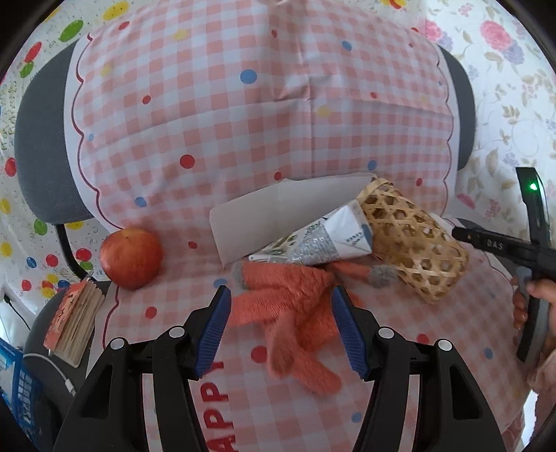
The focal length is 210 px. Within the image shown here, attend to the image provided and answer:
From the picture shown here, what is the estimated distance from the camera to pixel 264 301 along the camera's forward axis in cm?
14.1

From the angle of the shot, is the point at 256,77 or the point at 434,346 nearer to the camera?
the point at 434,346

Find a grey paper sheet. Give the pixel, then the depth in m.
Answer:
(274, 212), 0.247 m

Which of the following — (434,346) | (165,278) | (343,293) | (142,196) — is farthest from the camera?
(165,278)

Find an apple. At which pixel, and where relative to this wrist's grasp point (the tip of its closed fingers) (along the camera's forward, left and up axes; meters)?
(132,257), offset (0.062, 0.161, 0.012)

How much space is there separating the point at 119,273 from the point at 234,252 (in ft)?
0.451

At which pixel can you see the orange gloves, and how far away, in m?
(292, 306), 0.137 m

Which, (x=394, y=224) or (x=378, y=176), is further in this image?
(x=378, y=176)

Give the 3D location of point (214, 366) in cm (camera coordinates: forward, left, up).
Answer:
(14.3, 5.3, -10.4)

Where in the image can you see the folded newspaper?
[326, 233]

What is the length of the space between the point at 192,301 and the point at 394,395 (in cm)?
19.8

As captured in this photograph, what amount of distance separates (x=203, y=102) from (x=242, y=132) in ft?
0.159

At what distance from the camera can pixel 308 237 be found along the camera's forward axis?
163mm

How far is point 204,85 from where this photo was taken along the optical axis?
5.85 inches

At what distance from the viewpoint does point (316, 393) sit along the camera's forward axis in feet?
0.402

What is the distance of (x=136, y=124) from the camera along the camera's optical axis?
0.153 meters

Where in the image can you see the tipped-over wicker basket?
(410, 240)

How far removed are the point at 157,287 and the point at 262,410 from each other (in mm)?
175

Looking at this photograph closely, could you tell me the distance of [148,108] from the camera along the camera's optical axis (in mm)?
148

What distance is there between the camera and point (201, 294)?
20.5cm

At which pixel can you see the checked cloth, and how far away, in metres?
[243,114], 0.170 metres

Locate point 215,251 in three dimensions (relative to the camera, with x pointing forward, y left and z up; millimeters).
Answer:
(261, 81, -18)

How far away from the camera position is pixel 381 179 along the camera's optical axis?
0.703ft
